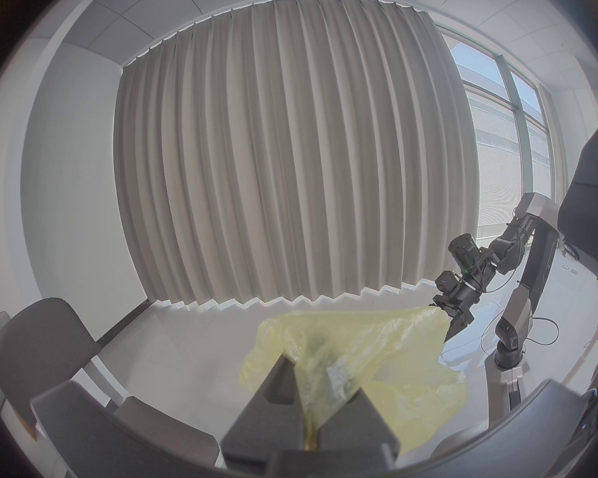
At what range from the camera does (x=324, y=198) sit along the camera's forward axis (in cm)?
120.2

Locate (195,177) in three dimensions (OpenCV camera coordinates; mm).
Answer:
(-852, -507, 1272)

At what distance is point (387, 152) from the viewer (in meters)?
1.10

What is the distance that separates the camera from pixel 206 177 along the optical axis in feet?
4.19

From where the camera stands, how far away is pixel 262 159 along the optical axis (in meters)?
1.20

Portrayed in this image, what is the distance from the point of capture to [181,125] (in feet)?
3.68

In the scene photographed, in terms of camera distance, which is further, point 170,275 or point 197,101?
point 170,275

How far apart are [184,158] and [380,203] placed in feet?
5.18

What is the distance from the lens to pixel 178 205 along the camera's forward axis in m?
1.32

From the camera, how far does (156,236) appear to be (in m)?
1.41

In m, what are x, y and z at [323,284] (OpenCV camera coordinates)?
(0.207, 0.382, 1.423)

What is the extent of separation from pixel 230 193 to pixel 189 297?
113.2cm

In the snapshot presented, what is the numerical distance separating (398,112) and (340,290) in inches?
58.37

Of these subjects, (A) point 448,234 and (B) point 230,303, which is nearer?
(A) point 448,234

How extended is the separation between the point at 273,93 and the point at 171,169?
1.03m

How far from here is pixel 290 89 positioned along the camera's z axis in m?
1.03

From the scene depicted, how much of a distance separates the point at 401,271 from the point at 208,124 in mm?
1956

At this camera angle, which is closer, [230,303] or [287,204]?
[287,204]

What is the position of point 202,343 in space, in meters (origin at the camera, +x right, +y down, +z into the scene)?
(-0.726, 0.764, 1.062)

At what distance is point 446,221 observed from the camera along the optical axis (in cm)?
113.9

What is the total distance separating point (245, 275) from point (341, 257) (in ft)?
2.73
